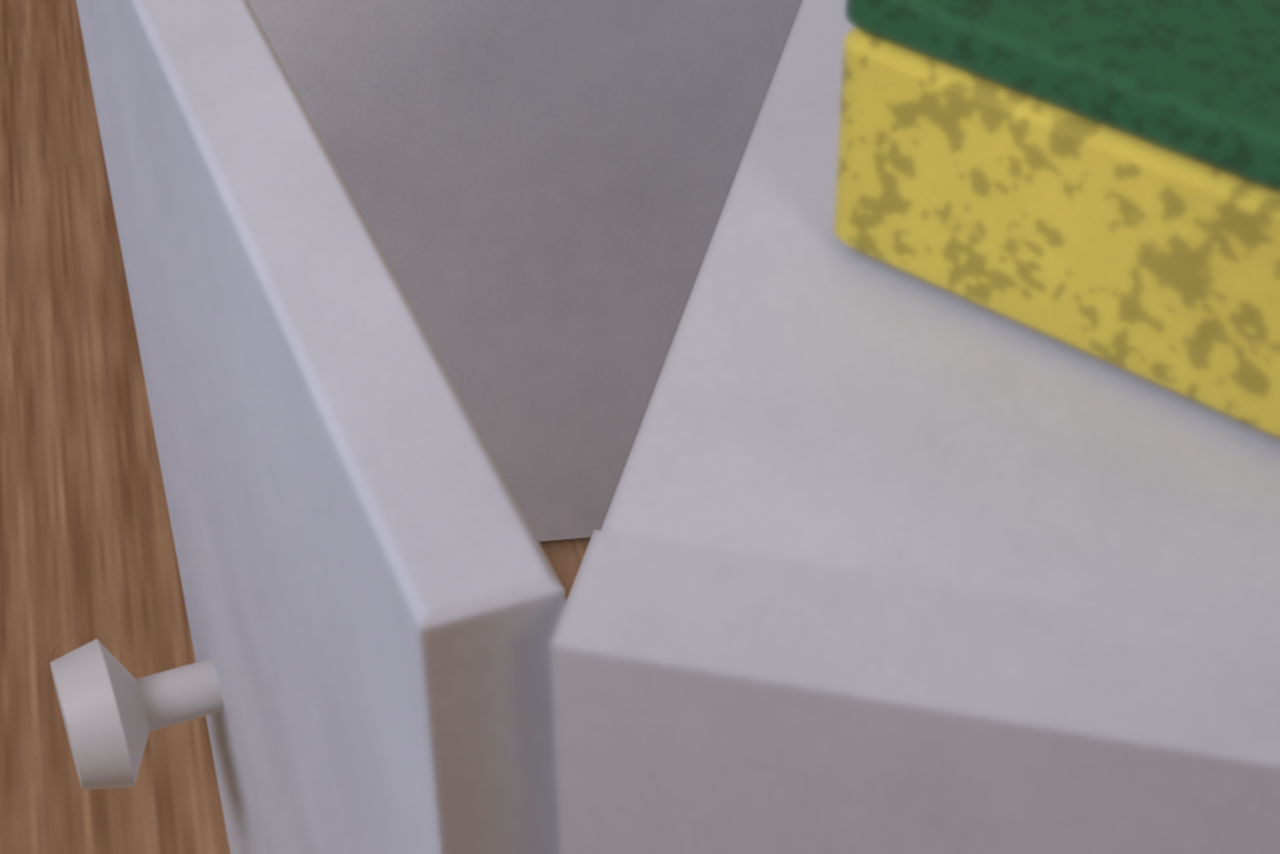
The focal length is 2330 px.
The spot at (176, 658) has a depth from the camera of 0.667 m.
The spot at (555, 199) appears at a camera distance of 0.624 m.
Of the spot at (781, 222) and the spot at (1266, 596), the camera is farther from the spot at (781, 222).
